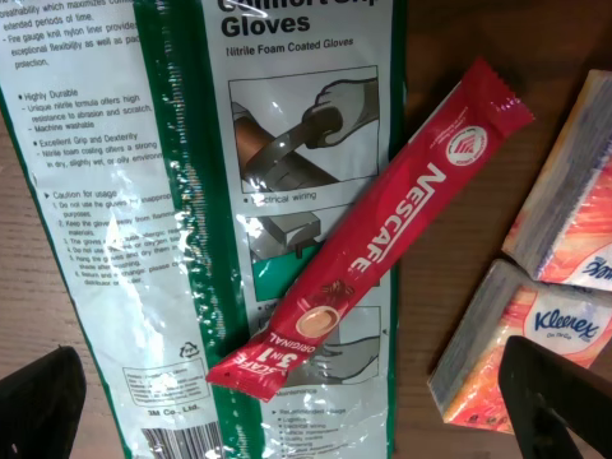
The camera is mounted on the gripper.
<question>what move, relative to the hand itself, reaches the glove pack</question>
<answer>left by 5.2 centimetres, up by 2.3 centimetres and forward by 6.3 centimetres</answer>
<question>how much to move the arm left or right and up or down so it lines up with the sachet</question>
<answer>right by 3.1 centimetres and up by 0.4 centimetres</answer>
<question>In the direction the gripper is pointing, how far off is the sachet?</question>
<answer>6.2 centimetres</answer>
